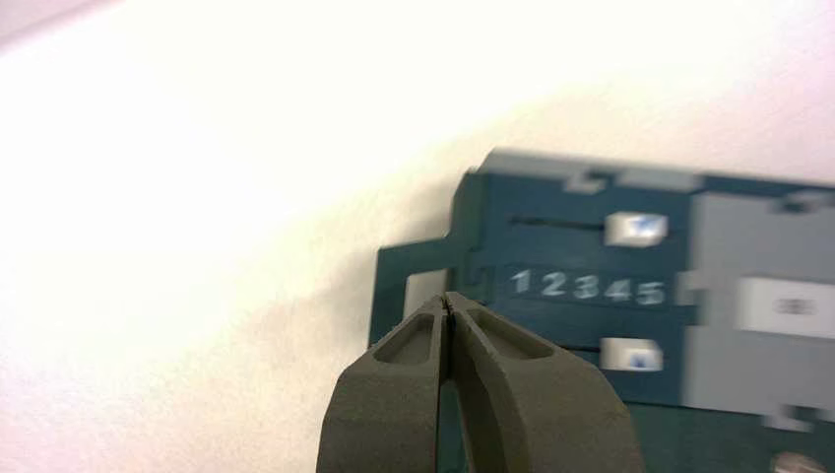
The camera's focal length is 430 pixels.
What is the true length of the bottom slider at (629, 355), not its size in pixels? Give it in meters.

around 0.030 meters

